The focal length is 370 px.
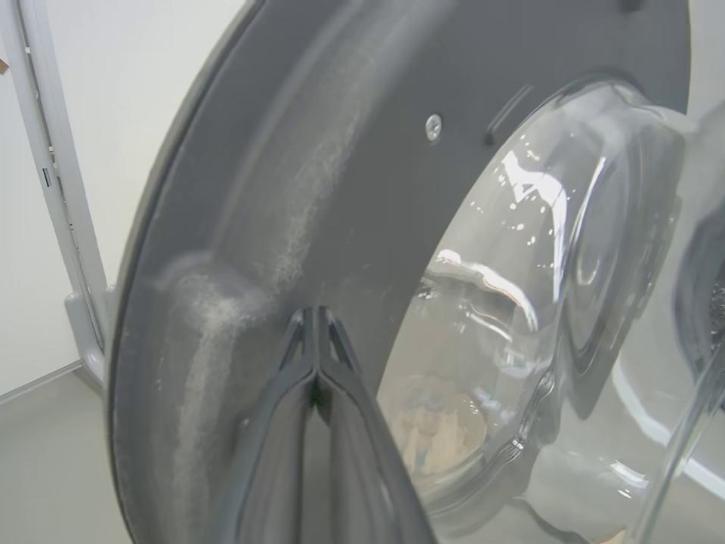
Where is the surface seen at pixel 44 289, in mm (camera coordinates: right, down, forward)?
(-462, 27, 480)

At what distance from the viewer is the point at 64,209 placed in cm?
46.7

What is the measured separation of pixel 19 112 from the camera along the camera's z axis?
0.403 m

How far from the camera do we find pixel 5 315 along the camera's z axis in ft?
1.485

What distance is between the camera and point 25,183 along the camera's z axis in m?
0.427

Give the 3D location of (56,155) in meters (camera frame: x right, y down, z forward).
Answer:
(-0.411, -0.157, 0.441)

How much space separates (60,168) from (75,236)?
97 millimetres

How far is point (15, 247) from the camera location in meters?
0.438

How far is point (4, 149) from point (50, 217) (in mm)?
100

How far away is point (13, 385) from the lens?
0.489 metres

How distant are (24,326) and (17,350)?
0.040m

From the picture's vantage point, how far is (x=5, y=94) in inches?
15.33

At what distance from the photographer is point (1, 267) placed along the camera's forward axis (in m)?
0.431

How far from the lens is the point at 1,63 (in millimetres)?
377

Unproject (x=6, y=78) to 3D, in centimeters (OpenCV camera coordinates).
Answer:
(-43.6, -23.9, 38.4)
